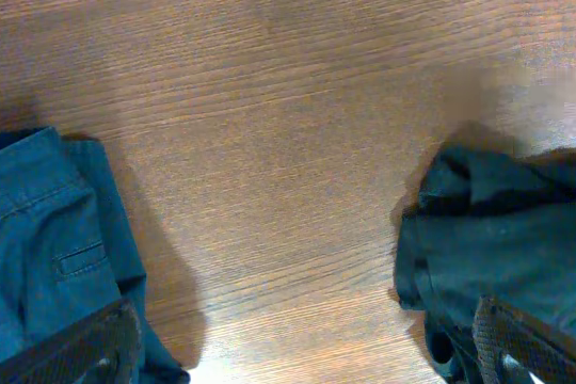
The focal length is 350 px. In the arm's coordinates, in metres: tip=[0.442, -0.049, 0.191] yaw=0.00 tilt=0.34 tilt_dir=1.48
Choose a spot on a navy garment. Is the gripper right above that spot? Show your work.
Navy garment: at (56, 266)
Spot straight below the gripper: (300, 204)
Error right in the picture: about -0.167 m
Error up in the picture: about -0.034 m
Picture right, in the arm's axes = (cos(yaw), sin(yaw)) = (cos(0.00), sin(0.00)) = (1.000, 0.000)
Picture up, in the arm's axes = (-sin(yaw), cos(yaw)) = (0.000, 1.000)
Move = error right * picture right + error up * picture up = -0.167 * (1.000, 0.000) + (-0.034) * (0.000, 1.000) = (-0.167, -0.034) m
Goal = tip + move = (0.442, -0.049) + (-0.167, -0.034) = (0.275, -0.083) m
Distance to move = sqrt((-0.167)^2 + (-0.034)^2) = 0.170 m
Lined up (within 0.02 m)? 0.170 >= 0.02, so no
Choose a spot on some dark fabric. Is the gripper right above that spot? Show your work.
Dark fabric: at (527, 234)
Spot straight below the gripper: (300, 204)
Error right in the picture: about 0.195 m
Error up in the picture: about -0.025 m
Picture right, in the arm's axes = (cos(yaw), sin(yaw)) = (cos(0.00), sin(0.00)) = (1.000, 0.000)
Picture up, in the arm's axes = (-sin(yaw), cos(yaw)) = (0.000, 1.000)
Move = error right * picture right + error up * picture up = 0.195 * (1.000, 0.000) + (-0.025) * (0.000, 1.000) = (0.195, -0.025) m
Goal = tip + move = (0.442, -0.049) + (0.195, -0.025) = (0.637, -0.074) m
Distance to move = sqrt(0.195^2 + (-0.025)^2) = 0.197 m
Lined up (within 0.02 m)? 0.197 >= 0.02, so no
